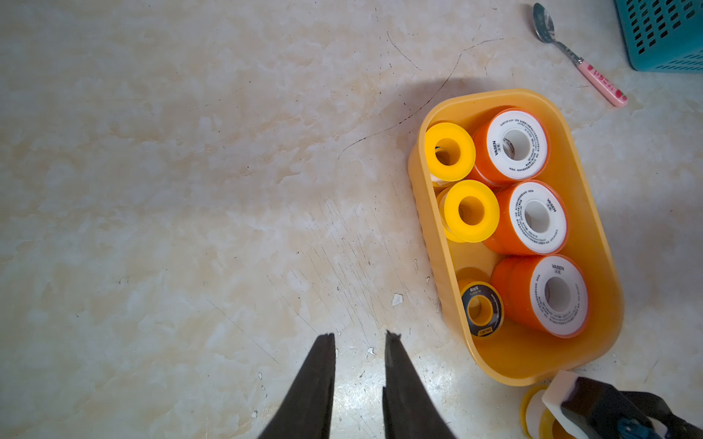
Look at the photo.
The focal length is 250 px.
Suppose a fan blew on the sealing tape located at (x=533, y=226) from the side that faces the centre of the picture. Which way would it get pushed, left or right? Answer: right
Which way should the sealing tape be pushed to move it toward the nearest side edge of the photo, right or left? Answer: right
